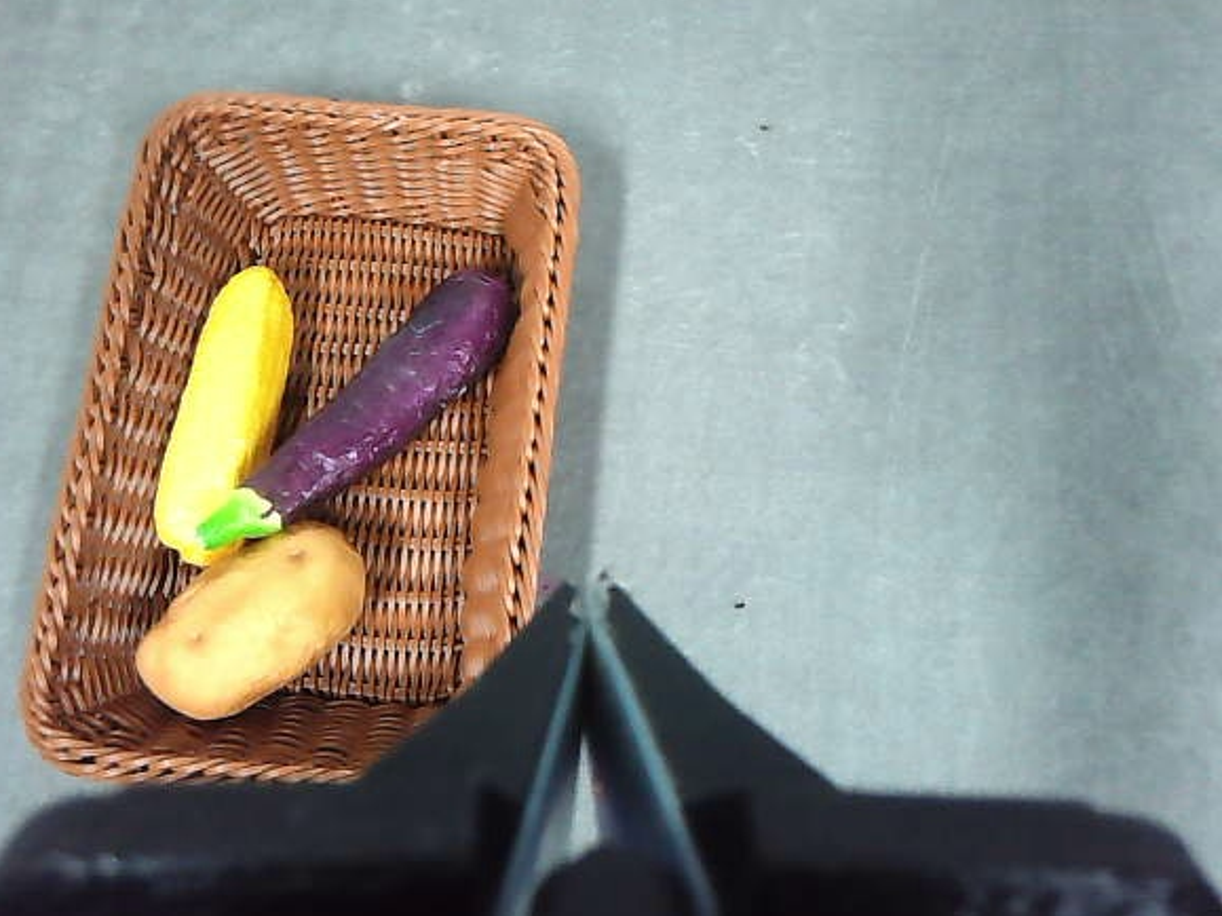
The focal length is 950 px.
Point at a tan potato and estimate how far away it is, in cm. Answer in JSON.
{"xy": [252, 621], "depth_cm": 36.2}
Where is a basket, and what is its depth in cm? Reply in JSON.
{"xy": [530, 233], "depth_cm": 42.9}
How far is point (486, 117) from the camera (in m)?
0.42
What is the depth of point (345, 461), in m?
0.39
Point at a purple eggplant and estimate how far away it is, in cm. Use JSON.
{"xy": [383, 399], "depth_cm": 39.5}
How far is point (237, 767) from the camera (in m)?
0.35
